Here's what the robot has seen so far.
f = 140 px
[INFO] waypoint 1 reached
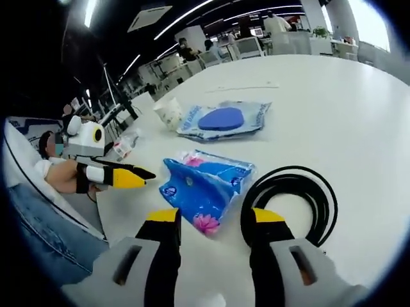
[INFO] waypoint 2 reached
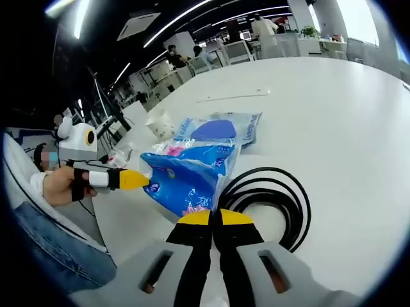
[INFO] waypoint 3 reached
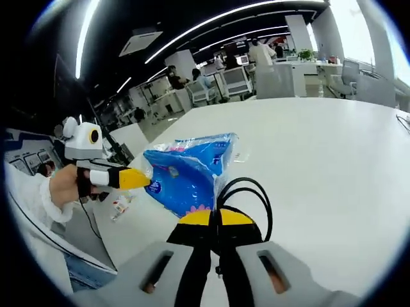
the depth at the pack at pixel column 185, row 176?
That's 165 millimeters.
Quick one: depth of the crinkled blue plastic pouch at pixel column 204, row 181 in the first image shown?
I'd estimate 172 millimeters.
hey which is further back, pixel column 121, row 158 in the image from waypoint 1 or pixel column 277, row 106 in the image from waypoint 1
Pixel column 121, row 158 in the image from waypoint 1 lies farther out.
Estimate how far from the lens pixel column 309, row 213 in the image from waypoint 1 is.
Close to 109 millimeters.
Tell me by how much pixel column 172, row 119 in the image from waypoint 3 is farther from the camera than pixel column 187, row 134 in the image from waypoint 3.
Pixel column 172, row 119 in the image from waypoint 3 is farther by 3300 millimeters.
